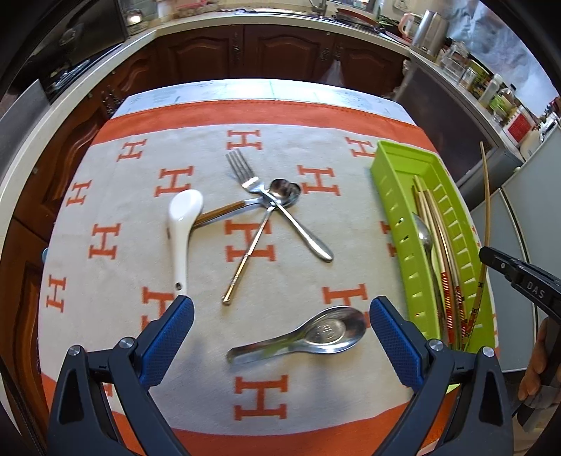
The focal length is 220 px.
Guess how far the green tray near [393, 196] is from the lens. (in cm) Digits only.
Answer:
22.0
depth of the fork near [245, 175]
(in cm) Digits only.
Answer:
23.9
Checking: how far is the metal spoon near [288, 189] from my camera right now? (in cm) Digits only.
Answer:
22.6
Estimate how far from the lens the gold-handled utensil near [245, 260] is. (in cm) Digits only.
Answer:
19.6
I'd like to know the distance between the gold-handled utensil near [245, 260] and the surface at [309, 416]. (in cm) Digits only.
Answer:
16.0
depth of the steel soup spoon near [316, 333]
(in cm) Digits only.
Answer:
17.5
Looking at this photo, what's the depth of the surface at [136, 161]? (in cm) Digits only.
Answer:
23.9
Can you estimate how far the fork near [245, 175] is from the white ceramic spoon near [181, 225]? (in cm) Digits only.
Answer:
9.4
